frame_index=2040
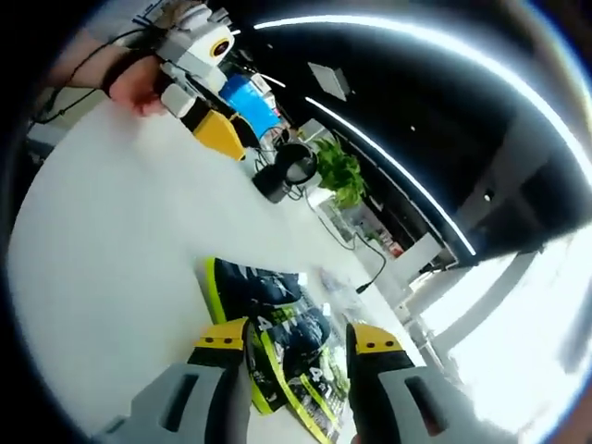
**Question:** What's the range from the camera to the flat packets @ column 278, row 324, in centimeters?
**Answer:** 15.4 cm

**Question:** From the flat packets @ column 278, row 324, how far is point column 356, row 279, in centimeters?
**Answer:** 51.9 cm

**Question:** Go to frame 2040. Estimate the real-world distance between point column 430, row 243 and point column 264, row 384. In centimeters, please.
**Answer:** 564.6 cm

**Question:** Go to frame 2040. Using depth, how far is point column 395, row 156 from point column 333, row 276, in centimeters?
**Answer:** 406.7 cm

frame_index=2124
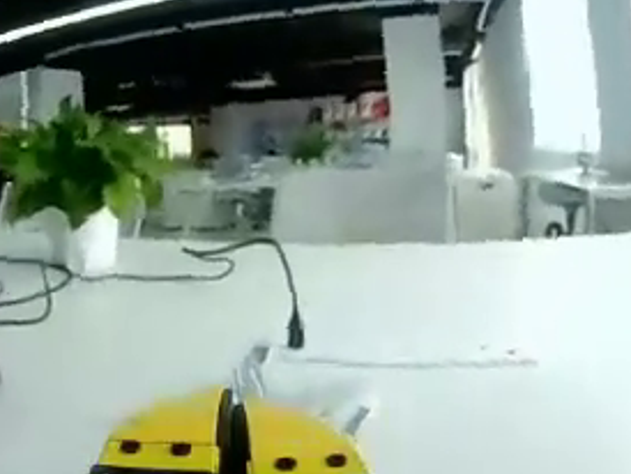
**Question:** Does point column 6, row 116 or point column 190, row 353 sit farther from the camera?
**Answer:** Point column 6, row 116

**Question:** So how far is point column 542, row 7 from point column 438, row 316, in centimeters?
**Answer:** 350.1 cm

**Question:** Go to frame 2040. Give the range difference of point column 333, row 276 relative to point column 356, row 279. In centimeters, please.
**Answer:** -21.0 cm

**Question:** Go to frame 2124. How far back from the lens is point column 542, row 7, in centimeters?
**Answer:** 314.5 cm

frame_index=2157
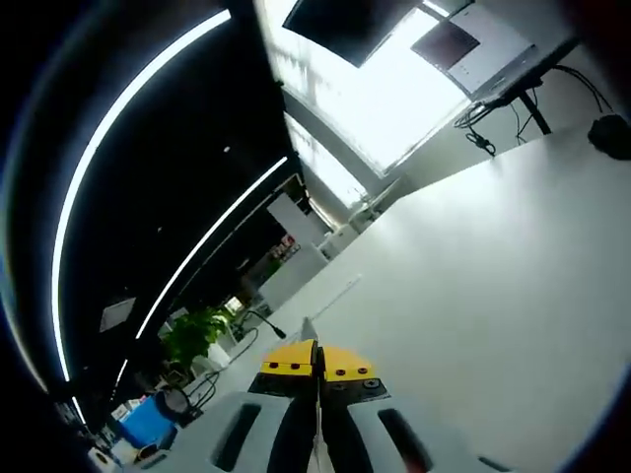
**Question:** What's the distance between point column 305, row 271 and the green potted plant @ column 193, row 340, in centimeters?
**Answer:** 70.1 cm

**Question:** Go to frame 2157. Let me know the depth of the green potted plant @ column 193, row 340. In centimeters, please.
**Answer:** 67.6 cm

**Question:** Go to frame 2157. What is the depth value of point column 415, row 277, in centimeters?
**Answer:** 27.9 cm

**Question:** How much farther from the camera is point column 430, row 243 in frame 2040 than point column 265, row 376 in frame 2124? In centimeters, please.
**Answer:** 416.4 cm

